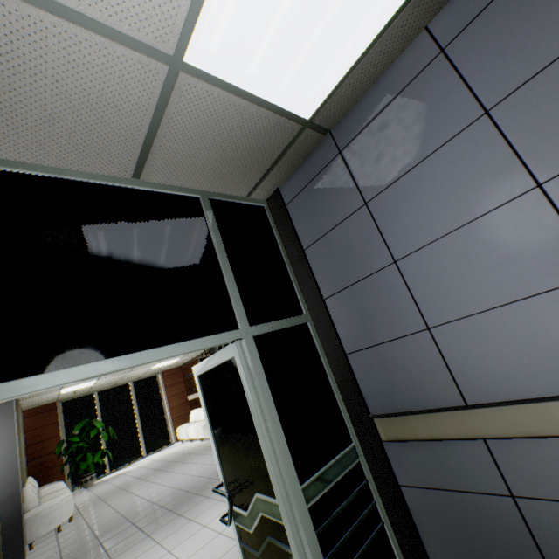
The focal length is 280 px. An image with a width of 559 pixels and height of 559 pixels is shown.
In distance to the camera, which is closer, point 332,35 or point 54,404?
point 332,35

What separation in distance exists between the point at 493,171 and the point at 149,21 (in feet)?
6.02

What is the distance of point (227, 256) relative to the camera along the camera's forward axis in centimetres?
228

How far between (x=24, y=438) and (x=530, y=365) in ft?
44.1

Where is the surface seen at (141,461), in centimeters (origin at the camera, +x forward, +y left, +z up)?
(1120, 555, -730)

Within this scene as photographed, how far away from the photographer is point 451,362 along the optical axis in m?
1.73

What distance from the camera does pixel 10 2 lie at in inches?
41.1

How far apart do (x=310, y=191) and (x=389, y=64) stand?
100cm

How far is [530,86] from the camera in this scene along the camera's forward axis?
138 centimetres

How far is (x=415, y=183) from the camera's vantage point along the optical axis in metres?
1.81

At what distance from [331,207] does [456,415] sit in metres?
1.66

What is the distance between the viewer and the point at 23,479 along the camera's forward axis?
6.96 metres

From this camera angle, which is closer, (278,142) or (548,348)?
(548,348)

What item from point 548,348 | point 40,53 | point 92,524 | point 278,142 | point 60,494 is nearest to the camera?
point 40,53

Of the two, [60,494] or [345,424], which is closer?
[345,424]

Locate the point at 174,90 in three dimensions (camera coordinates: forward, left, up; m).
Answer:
(1.54, 0.58, 1.04)

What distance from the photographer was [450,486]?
178 cm

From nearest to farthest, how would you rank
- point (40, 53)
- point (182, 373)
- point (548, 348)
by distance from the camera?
point (40, 53) < point (548, 348) < point (182, 373)

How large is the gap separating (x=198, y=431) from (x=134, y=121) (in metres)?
11.6

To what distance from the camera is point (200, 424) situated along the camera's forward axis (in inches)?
420

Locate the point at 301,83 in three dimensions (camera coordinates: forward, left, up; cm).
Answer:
(177, -14, 124)

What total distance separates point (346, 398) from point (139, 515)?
18.4 ft

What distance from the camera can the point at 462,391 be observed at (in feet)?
5.55
